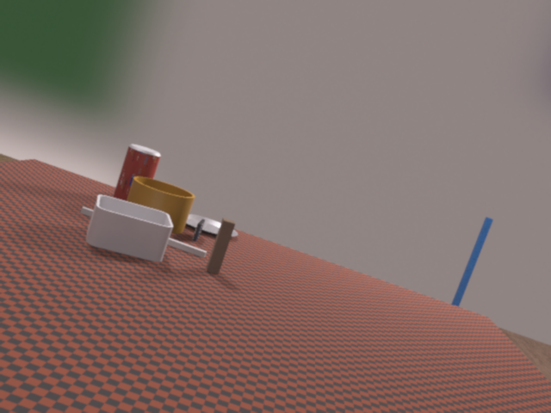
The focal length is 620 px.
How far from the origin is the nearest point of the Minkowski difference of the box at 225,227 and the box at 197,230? Roughly 156 millimetres
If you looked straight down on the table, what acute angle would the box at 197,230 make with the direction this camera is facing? Roughly 2°
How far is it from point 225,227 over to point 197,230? Roughly 188 millimetres
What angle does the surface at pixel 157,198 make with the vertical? Roughly 0°
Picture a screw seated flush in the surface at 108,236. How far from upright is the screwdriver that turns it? Roughly 90°
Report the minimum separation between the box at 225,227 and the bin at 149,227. Roughly 73 millimetres
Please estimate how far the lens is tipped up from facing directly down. Roughly 82°
